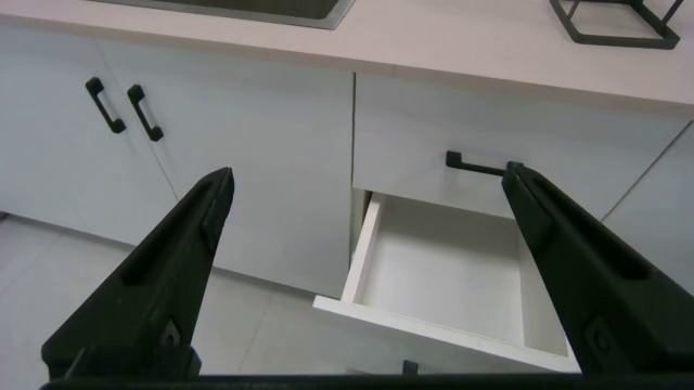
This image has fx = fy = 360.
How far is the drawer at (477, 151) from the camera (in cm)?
46.6
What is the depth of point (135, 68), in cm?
53.7
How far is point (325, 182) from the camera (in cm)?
60.8
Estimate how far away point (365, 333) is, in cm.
47.8
